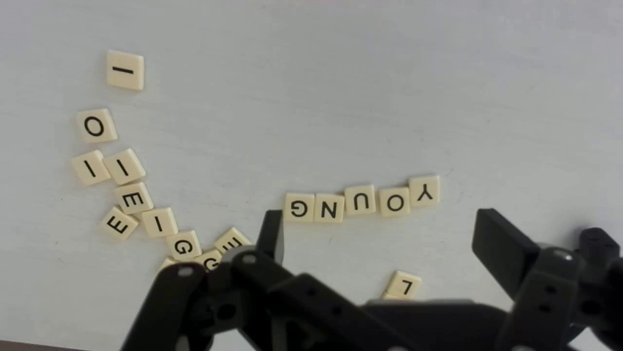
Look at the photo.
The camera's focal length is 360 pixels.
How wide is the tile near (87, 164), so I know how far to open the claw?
18 mm
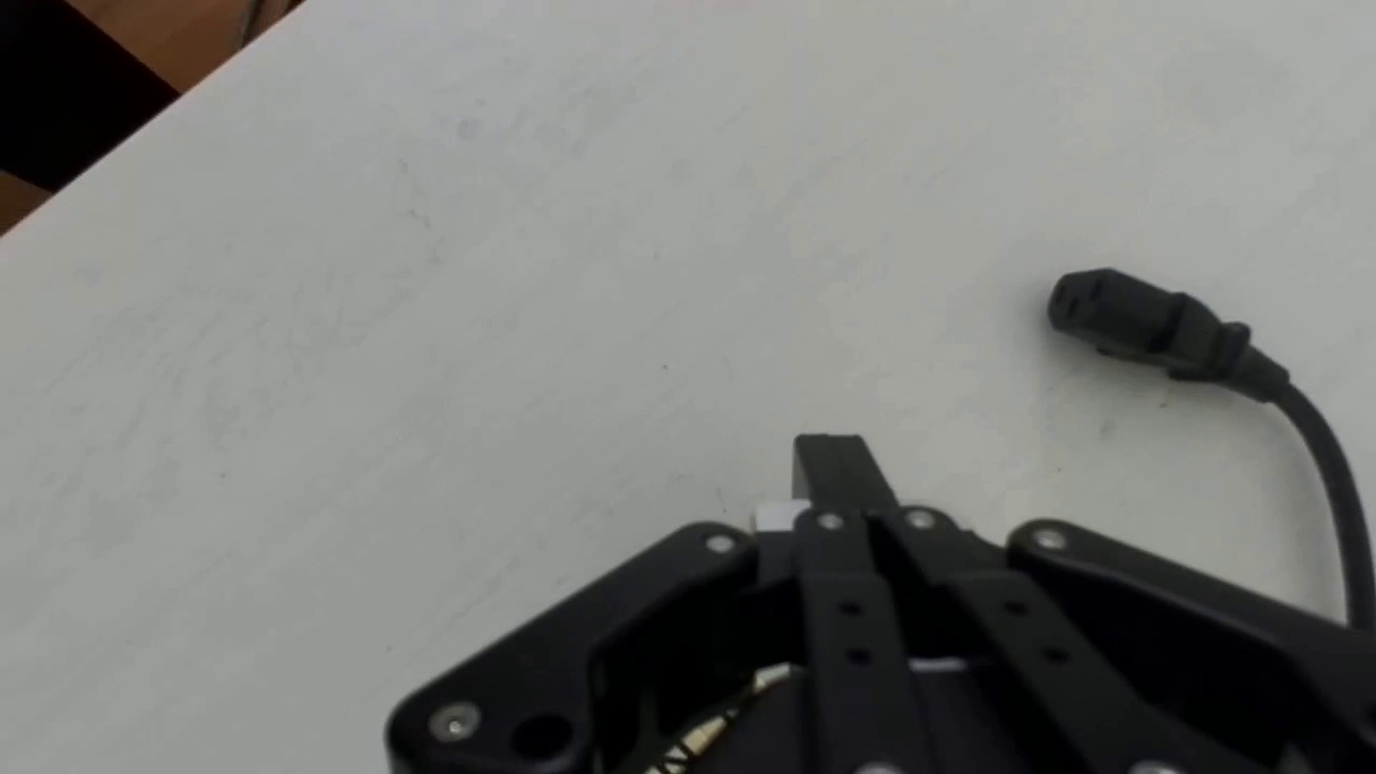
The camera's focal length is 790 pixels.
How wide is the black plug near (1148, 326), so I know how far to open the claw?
18 mm
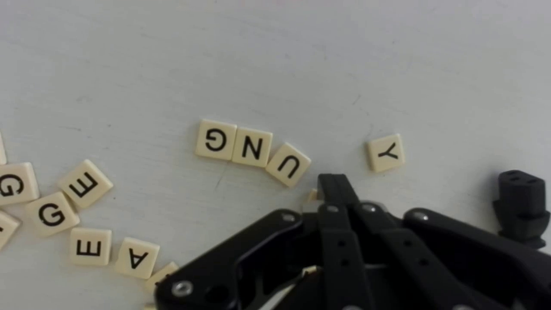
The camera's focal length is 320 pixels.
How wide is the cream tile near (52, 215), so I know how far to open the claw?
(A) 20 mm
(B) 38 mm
A
